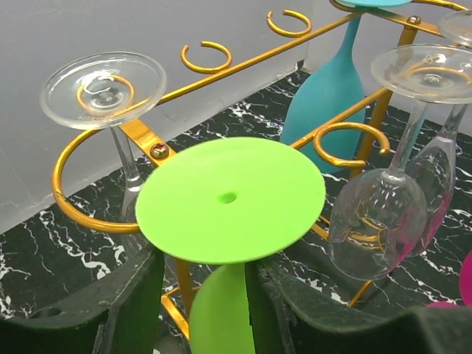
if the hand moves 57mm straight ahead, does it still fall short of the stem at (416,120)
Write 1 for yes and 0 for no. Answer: 1
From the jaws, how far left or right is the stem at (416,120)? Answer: It comes to 131mm right.
